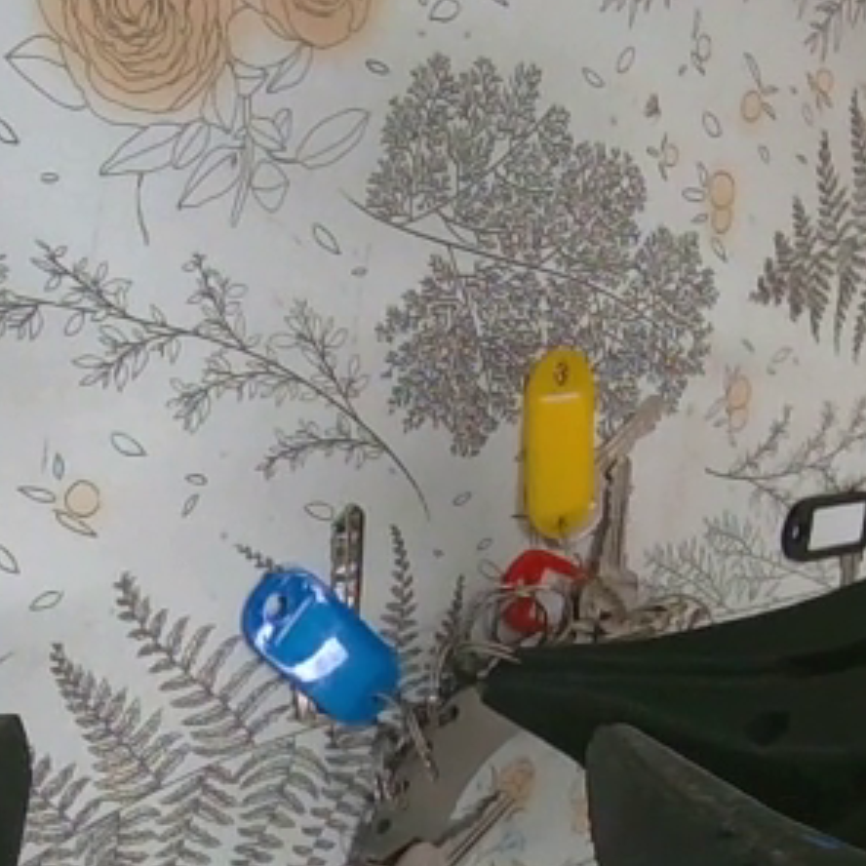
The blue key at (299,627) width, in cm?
2.1 centimetres.
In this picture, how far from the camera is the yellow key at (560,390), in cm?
29.2 centimetres.
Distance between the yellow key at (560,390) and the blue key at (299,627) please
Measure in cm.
9.5 centimetres.
